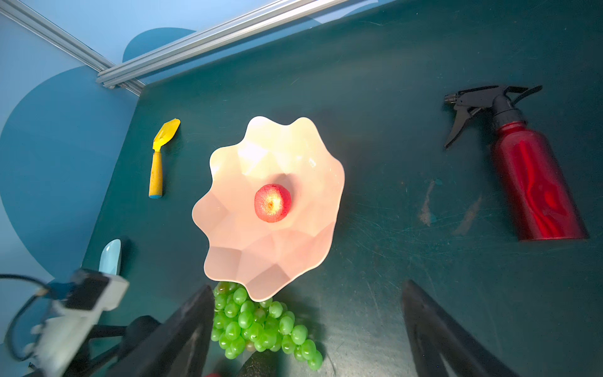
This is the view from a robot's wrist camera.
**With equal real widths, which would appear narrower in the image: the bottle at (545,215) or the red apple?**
the red apple

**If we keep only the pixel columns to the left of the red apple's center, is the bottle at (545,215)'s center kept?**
no

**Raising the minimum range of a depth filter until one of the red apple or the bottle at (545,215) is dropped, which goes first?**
the bottle

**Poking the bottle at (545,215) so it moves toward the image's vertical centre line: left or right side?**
right

